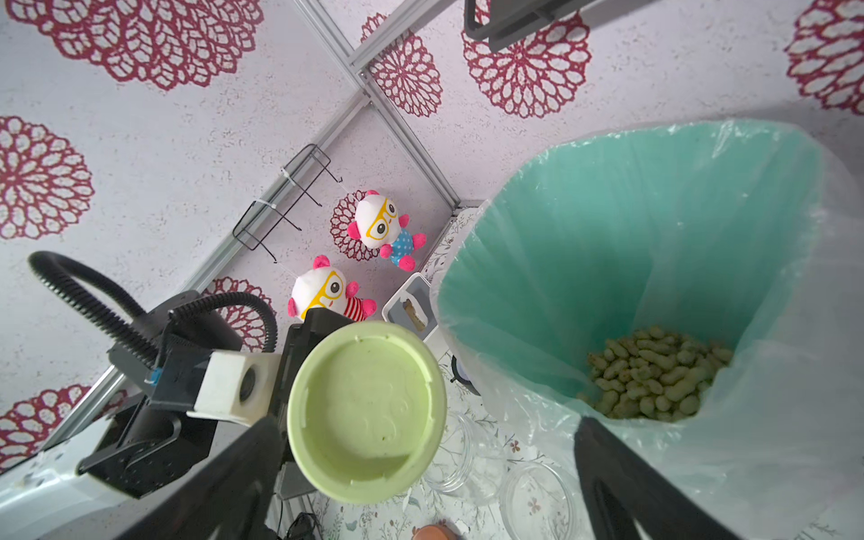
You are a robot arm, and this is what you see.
**Question:** Grasp planning: width of the lid in centimeters?
**Answer:** 7.3

